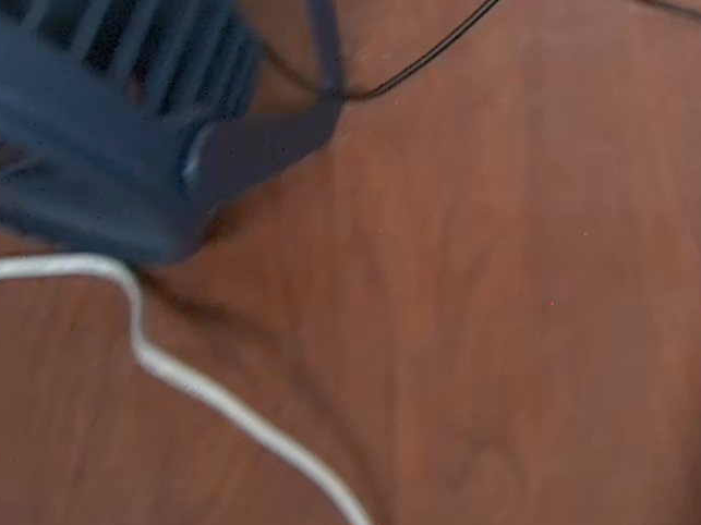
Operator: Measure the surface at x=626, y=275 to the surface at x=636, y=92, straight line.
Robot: Approximately 64 mm.
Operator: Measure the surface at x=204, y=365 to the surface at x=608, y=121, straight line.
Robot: Approximately 153 mm.
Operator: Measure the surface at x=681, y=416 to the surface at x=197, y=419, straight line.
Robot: Approximately 148 mm.
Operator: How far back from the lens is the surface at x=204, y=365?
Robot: Estimated at 252 mm.
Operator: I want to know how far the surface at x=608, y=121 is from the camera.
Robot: 240 mm or so.
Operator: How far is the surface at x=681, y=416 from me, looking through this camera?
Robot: I'd estimate 206 mm.
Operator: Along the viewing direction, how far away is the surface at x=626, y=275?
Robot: That's 222 mm.
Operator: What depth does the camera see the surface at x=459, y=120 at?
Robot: About 256 mm from the camera.
